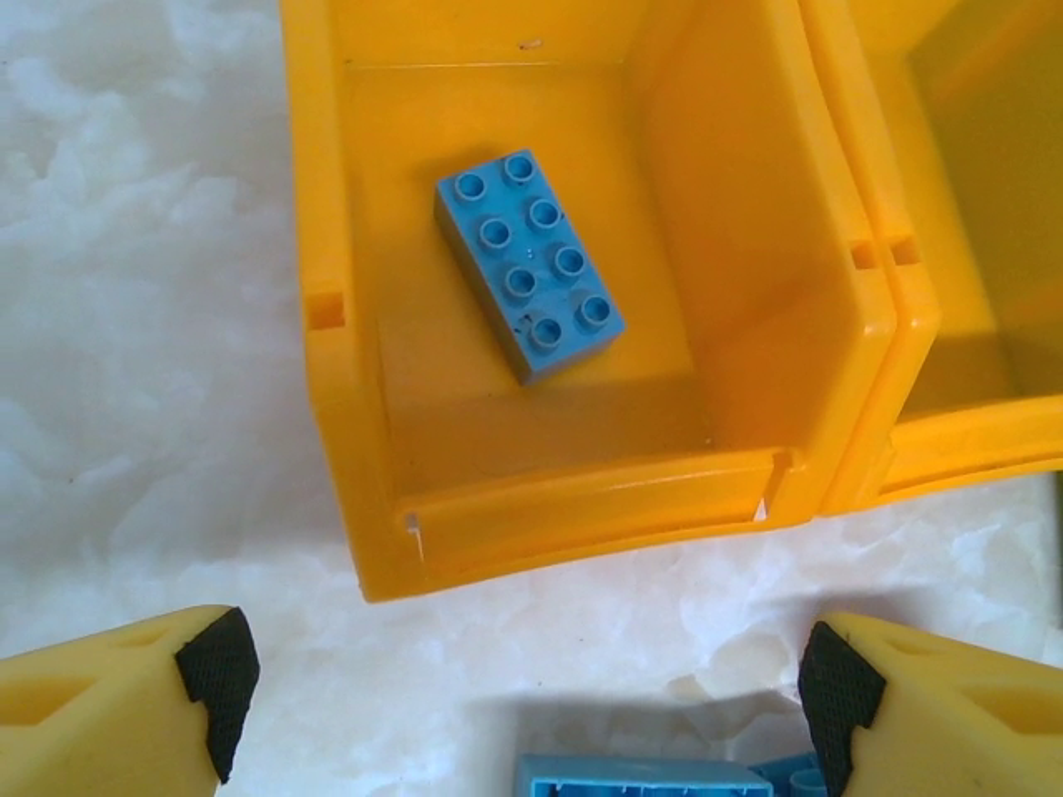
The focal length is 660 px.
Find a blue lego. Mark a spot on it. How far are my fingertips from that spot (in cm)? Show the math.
Where the fingertips would meet: pixel (526, 642), depth ≈ 9.4 cm
Blue lego: pixel (548, 306), depth ≈ 18.8 cm
Ahead = object depth - fingertip depth = 18.8 - 9.4 = 9.4 cm
Right of the fingertips ≈ 0.7 cm
Down from the fingertips ≈ -6.2 cm
Straight-line distance = √(ahead² + right² + down²) = √(9.4² + 0.7² + (-6.2)²) = 11.3 cm
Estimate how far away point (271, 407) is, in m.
0.190
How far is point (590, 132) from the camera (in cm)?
22.5
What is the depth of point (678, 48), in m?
0.196
